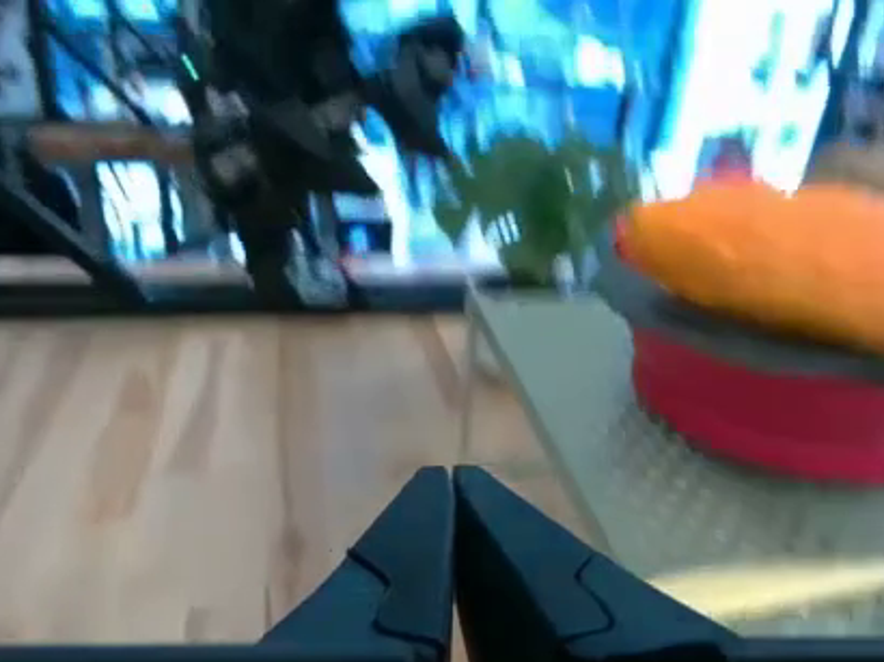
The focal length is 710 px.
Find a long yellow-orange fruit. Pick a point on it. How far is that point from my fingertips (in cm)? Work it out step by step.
Where the fingertips would meet: pixel (464, 504), depth ≈ 10.9 cm
Long yellow-orange fruit: pixel (829, 261), depth ≈ 22.0 cm
Ahead = object depth - fingertip depth = 22.0 - 10.9 = 11.1 cm
Right of the fingertips ≈ 12.6 cm
Down from the fingertips ≈ -5.7 cm
Straight-line distance = √(ahead² + right² + down²) = √(11.1² + 12.6² + (-5.7)²) = 17.7 cm
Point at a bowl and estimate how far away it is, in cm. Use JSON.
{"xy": [811, 410], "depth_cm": 25.9}
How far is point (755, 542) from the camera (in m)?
0.269
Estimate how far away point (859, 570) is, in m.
0.249
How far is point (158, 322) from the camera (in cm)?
74.0
